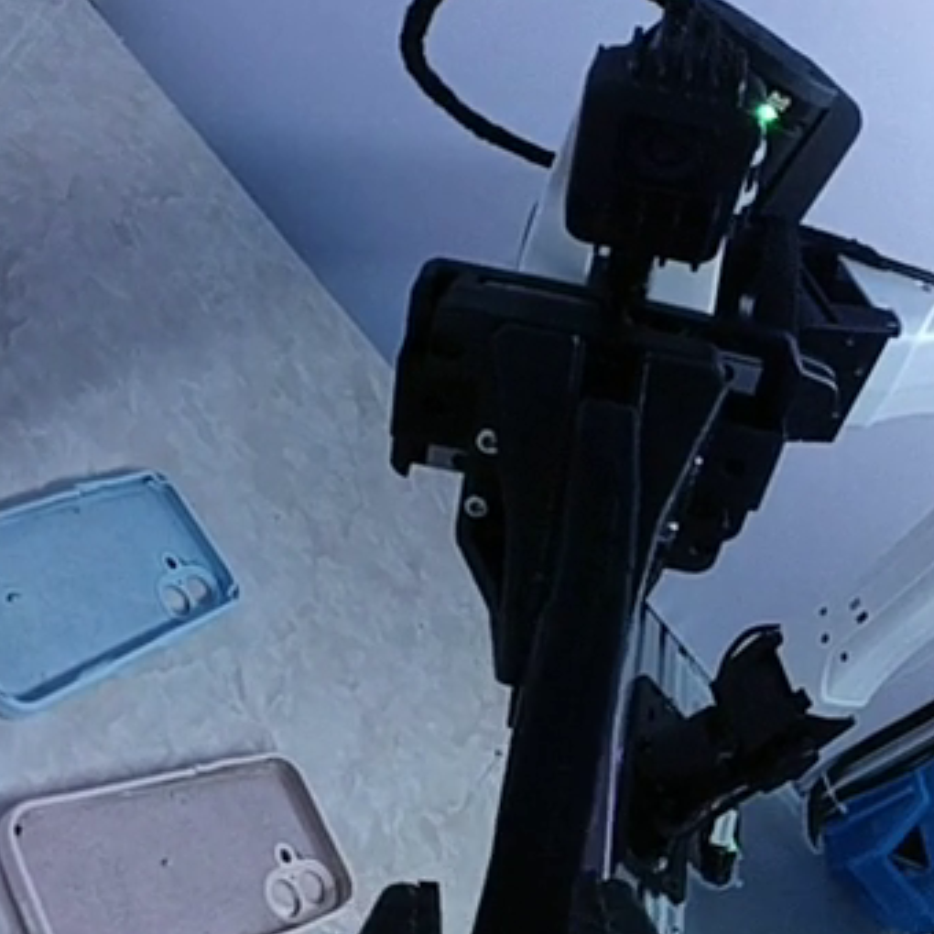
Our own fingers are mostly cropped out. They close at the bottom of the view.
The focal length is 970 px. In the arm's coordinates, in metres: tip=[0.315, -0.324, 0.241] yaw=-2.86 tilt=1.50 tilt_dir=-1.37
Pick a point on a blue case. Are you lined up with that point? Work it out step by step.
Blue case: pixel (48, 589)
Where the gripper would land if it went straight down: (506, 919)
Gap right in the image: about -0.013 m
Gap up in the image: about 0.214 m
Image right, in the arm's axes = (cos(yaw), sin(yaw)) = (cos(-2.86), sin(-2.86)) = (-0.961, -0.278)
Image up, in the arm's axes = (-sin(yaw), cos(yaw)) = (0.278, -0.961)
Move = gap right * image right + gap up * image up = -0.013 * (-0.961, -0.278) + 0.214 * (0.278, -0.961) = (0.072, -0.202) m
Goal = tip + move = (0.315, -0.324) + (0.072, -0.202) = (0.387, -0.526) m
Length of the move = sqrt(0.072^2 + (-0.202)^2) = 0.214 m
Lined up (within 0.02 m)? 0.214 >= 0.02, so no
